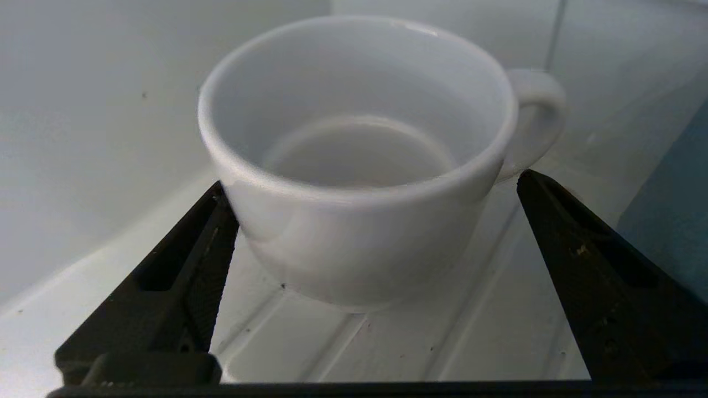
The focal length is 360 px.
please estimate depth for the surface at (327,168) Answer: 5 in
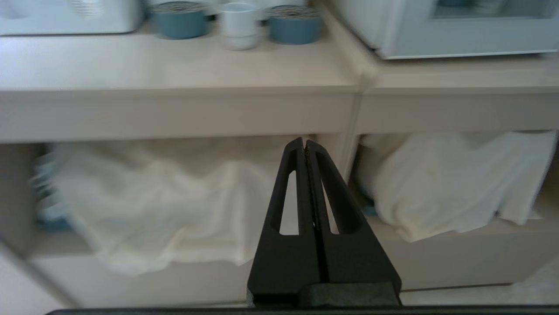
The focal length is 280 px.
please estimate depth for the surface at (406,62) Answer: 21 in
